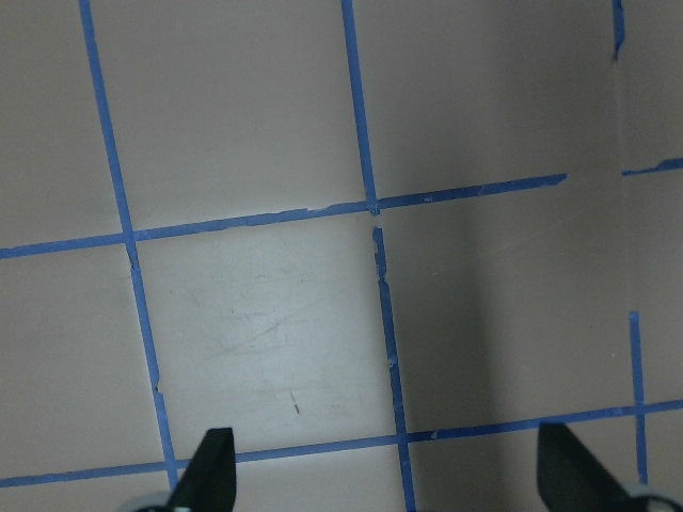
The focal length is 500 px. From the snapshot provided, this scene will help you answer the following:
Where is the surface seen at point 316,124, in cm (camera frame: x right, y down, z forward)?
(-3.1, -12.2, 46.6)

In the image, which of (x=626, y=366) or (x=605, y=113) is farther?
(x=626, y=366)

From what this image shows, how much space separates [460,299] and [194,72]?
0.33 meters

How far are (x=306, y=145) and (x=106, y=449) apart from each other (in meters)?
0.38

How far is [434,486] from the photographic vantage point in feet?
1.71

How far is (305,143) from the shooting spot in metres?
0.47

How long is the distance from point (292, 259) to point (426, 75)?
0.700 feet

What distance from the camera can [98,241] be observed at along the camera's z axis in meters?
0.49

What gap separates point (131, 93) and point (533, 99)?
1.219 feet

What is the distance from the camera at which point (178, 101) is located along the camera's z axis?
464 millimetres

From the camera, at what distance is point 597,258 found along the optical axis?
48.2 cm

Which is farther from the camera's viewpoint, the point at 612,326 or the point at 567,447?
the point at 612,326

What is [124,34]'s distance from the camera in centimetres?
45.4

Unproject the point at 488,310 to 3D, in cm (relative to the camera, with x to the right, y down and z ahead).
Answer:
(13.6, 5.5, 49.2)

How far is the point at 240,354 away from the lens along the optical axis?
1.651 feet

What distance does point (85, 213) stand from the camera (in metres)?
0.48

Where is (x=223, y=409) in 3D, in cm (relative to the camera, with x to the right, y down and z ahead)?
(-13.0, 15.8, 51.2)

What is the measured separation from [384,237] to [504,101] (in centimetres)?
16.7

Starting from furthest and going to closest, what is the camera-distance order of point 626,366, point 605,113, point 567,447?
point 626,366 > point 605,113 > point 567,447

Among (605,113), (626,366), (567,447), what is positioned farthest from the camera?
(626,366)

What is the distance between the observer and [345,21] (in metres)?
0.45

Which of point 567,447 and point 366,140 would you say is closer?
point 567,447

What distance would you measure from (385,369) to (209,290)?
192mm
